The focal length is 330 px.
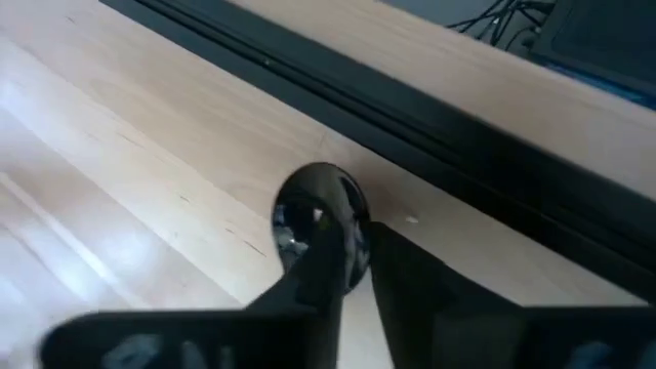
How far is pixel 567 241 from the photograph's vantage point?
0.297ft

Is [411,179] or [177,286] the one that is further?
[177,286]

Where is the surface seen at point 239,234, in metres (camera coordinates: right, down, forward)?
(-0.039, 0.022, 0.147)

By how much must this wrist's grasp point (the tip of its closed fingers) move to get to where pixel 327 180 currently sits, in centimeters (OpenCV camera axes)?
(-1.0, -2.0, 0.3)

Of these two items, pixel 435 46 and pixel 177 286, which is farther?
pixel 177 286

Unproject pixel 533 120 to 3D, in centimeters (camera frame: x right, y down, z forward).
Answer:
(5.3, -1.7, 8.5)

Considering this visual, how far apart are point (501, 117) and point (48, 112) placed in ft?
0.78

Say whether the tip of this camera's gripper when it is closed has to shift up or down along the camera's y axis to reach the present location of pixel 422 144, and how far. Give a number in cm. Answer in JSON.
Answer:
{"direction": "up", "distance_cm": 3.1}

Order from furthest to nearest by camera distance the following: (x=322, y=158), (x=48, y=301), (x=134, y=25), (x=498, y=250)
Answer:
(x=48, y=301), (x=134, y=25), (x=322, y=158), (x=498, y=250)

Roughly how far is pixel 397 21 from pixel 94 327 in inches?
3.82

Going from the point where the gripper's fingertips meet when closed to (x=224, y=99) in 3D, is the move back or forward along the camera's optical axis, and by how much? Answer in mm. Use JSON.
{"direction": "forward", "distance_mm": 27}

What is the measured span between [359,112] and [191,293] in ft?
0.42

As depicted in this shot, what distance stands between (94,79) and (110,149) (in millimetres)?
36

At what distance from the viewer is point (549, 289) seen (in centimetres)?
9.7

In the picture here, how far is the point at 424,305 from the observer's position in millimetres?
62

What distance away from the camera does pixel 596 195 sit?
0.272 feet

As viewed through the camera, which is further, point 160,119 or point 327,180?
point 160,119

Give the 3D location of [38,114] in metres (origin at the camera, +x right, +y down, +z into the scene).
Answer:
(-0.176, -0.043, 0.200)

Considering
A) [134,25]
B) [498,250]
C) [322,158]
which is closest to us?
[498,250]

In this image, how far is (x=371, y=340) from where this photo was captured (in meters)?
0.13

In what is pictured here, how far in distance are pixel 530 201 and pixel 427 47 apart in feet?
0.17

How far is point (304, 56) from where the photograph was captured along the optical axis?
0.11 m

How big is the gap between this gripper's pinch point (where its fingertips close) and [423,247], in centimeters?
2.2

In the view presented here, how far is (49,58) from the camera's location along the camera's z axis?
0.18 metres

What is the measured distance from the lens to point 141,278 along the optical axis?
0.610 feet

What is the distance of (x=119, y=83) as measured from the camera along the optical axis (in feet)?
0.54

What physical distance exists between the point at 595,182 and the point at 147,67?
0.17 metres
